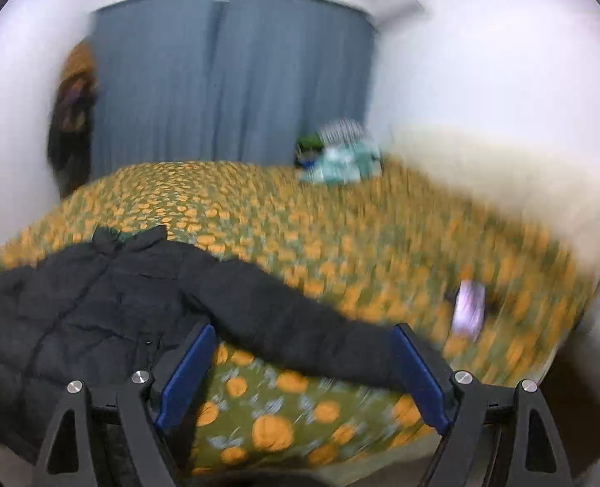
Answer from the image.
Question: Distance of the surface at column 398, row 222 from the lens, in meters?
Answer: 0.907

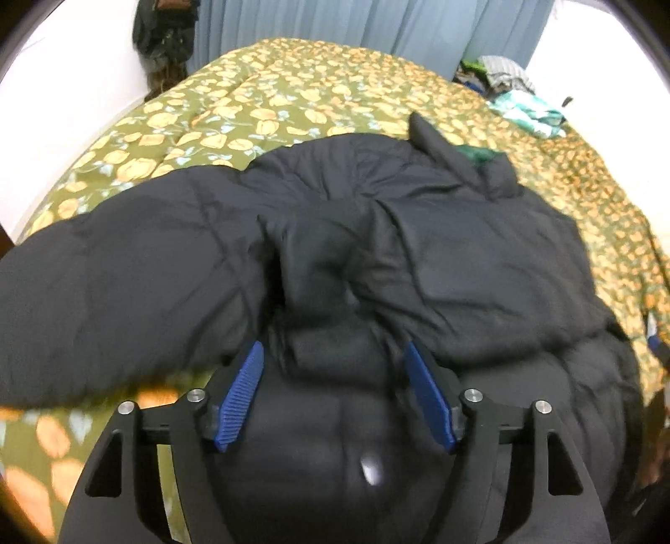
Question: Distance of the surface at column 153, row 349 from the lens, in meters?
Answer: 0.111

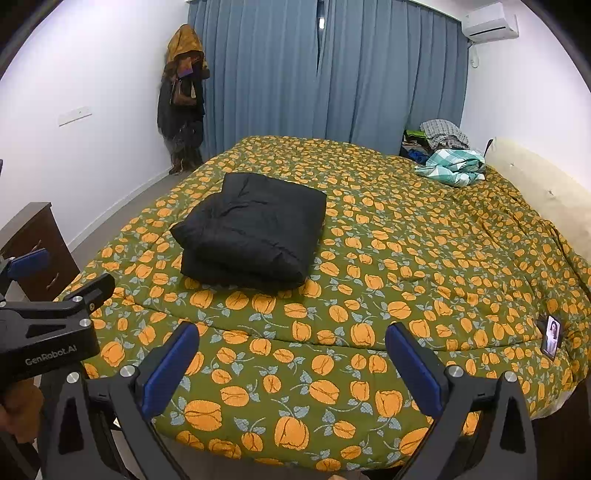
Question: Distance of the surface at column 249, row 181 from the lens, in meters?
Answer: 0.608

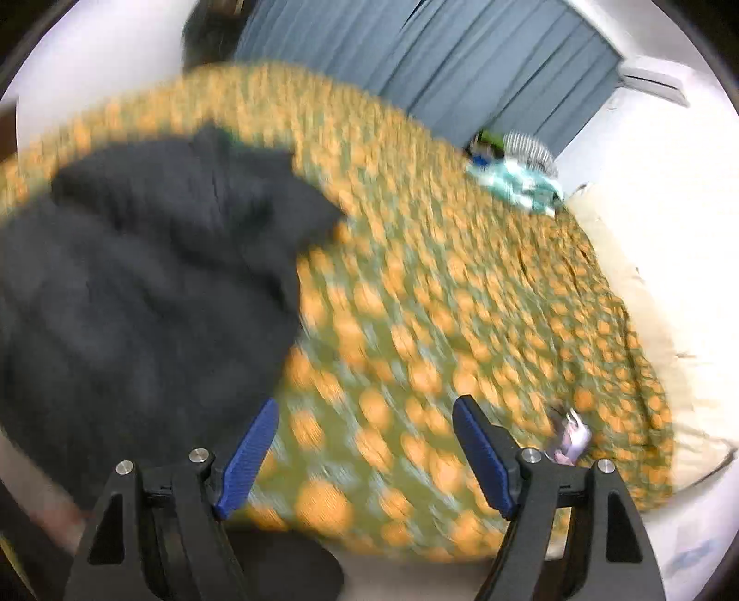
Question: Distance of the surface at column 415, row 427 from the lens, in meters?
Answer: 0.258

